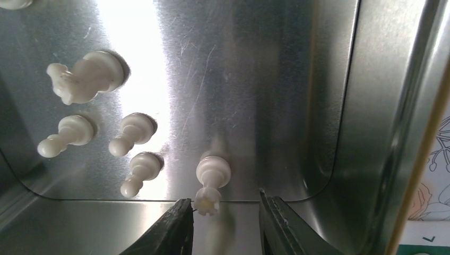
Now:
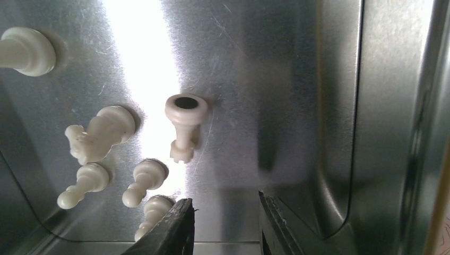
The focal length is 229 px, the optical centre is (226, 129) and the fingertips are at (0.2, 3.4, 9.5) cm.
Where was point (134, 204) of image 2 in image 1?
[121, 153]
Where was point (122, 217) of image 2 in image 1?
[106, 174]
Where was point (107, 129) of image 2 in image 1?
[94, 73]
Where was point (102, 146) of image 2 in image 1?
[88, 88]
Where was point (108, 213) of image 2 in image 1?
[92, 170]
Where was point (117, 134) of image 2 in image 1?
[104, 79]
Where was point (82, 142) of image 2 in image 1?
[66, 80]
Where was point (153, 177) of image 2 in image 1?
[141, 130]
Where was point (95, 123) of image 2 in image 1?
[81, 65]
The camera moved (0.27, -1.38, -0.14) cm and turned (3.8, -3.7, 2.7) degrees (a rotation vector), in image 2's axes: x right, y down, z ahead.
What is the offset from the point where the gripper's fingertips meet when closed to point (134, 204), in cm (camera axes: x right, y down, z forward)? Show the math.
Same point in image 1: (121, 153)
Lens distortion: small
With the camera's turn undone = (121, 153) rotated by (-3.8, 3.7, -2.7) degrees = (139, 172)
Shift in y = 172 - 204 = -32 px
Pixels from centre = 172 - 129 = 43 px
Depth = (focal length × move down - pixels from centre × move ahead) / shift = (229 × (-1.38) - 43 × (-0.14)) / (-32) = (-316.02 - (-6.02)) / (-32) = -310 / (-32) = 9.7 cm
Right of the camera = (x - centre x) × depth / focal length = (134 - 226) × 9.7 / 229 = -3.9 cm
Down from the camera = (y - centre y) × depth / focal length = (204 - 129) × 9.7 / 229 = 3.2 cm
From the fingertips = (right, down, depth) - fingertips = (-3.9, 3.2, 9.7) - (0.2, 3.4, 9.5) = (-4.1, -0.2, 0.2) cm
Would the fingertips close on that exact spot? maybe
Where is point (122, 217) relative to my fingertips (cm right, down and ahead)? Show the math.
Same point in image 1: (106, 174)
Lens distortion: small
With the camera's turn undone = (106, 174) rotated by (-3.8, 3.7, -2.7) degrees = (125, 194)
Shift in y = 194 - 217 = -23 px
Pixels from centre = 194 - 129 = 65 px
Depth = (focal length × move down - pixels from centre × move ahead) / shift = (229 × (-1.38) - 65 × (-0.14)) / (-23) = (-316.02 - (-9.1)) / (-23) = -306.92 / (-23) = 13.3 cm
Right of the camera = (x - centre x) × depth / focal length = (122 - 226) × 13.3 / 229 = -6.0 cm
Down from the camera = (y - centre y) × depth / focal length = (217 - 129) × 13.3 / 229 = 5.1 cm
From the fingertips = (right, down, depth) - fingertips = (-6.0, 5.1, 13.3) - (0.2, 3.4, 9.5) = (-6.2, 1.7, 3.8) cm
Would the fingertips close on that exact spot? no
